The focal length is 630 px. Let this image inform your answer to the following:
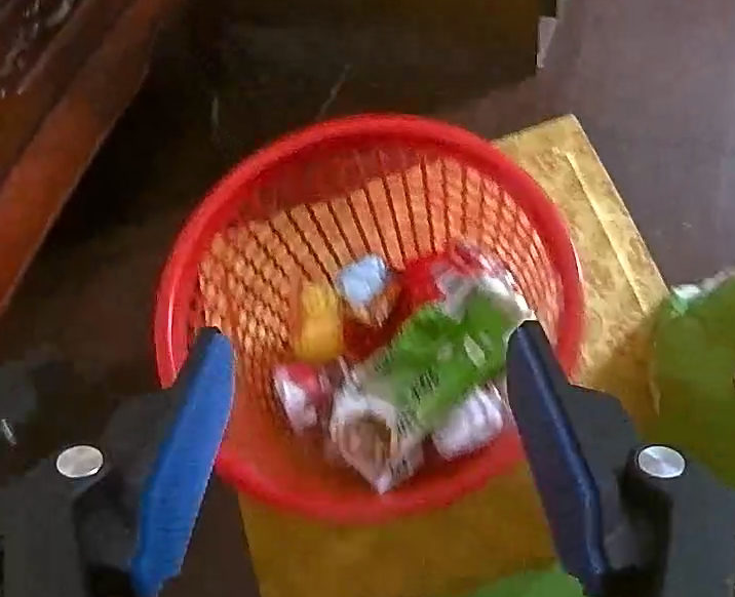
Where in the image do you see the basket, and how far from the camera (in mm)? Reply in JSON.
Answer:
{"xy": [205, 263], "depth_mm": 347}

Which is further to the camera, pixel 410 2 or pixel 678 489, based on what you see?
pixel 410 2

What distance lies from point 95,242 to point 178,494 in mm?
783

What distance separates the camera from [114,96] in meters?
0.62

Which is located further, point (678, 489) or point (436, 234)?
point (436, 234)

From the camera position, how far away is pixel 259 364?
1.327 feet

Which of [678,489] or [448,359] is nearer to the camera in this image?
[678,489]

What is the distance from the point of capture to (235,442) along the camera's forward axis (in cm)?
31.8

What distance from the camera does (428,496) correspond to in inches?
10.28

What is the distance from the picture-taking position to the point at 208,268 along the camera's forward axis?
0.35 meters

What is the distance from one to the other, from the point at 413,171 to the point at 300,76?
517mm

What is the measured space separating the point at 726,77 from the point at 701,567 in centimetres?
81.1

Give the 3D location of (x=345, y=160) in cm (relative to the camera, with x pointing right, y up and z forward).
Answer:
(-1.3, 7.9, 35.9)

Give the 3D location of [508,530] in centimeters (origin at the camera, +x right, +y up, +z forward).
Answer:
(9.4, -16.2, 40.7)

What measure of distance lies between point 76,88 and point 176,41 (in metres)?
0.18

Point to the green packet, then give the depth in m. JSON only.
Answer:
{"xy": [435, 349], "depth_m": 0.347}

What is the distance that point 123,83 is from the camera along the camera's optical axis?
0.62 metres

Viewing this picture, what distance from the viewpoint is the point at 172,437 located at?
0.289 feet

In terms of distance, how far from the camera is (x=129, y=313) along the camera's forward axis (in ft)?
2.42
